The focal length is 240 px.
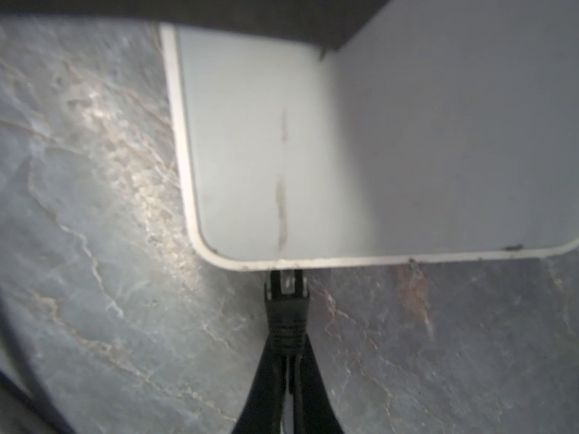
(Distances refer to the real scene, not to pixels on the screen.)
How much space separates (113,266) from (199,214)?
3.8cm

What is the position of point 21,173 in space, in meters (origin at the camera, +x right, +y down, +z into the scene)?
(-0.075, -0.011, 0.066)

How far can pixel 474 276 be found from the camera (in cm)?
9.6

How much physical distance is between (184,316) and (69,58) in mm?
79

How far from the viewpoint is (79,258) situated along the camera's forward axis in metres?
0.077

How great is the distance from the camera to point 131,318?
0.087m

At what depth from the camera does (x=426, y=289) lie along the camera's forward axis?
0.096 meters

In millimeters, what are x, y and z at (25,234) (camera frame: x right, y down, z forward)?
(-80, 5, 72)

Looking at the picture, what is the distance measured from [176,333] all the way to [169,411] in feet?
0.134

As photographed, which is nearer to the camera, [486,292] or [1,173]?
[1,173]

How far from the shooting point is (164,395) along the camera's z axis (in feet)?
0.335

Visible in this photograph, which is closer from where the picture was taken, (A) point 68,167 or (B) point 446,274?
(A) point 68,167

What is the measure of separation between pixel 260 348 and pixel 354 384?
48mm

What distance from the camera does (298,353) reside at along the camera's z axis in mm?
79

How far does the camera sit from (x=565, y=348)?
11.7 centimetres

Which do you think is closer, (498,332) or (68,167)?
(68,167)

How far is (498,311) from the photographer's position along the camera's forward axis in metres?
0.104
